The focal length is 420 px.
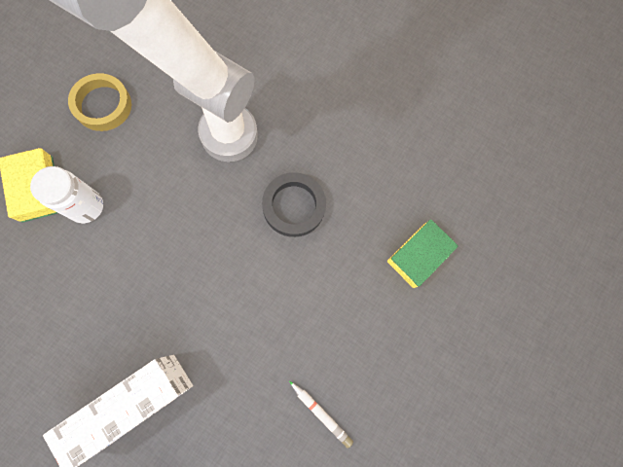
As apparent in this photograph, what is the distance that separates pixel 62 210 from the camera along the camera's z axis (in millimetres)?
632

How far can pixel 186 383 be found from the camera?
2.088 feet

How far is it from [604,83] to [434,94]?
35.0cm

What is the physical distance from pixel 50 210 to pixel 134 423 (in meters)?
0.375

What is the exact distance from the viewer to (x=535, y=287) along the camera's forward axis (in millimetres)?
736

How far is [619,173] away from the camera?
797 mm

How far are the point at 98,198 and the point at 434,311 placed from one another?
59.4 centimetres

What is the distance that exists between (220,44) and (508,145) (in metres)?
0.581

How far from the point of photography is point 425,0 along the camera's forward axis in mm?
857

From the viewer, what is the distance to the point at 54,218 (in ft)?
2.326

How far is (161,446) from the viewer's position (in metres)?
0.642

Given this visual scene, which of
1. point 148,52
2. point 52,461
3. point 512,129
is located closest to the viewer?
point 148,52

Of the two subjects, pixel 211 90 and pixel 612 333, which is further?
pixel 612 333

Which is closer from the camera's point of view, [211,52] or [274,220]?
[211,52]

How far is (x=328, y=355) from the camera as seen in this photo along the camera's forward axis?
0.688m

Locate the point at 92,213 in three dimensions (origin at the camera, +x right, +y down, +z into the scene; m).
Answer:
(-0.358, -0.033, 0.689)

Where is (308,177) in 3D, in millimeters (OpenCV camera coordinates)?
(-6, -97, 729)

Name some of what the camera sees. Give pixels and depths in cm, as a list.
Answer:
- jar (66, 195): 60.6 cm
- sponge (422, 254): 70.4 cm
- box (117, 412): 55.6 cm
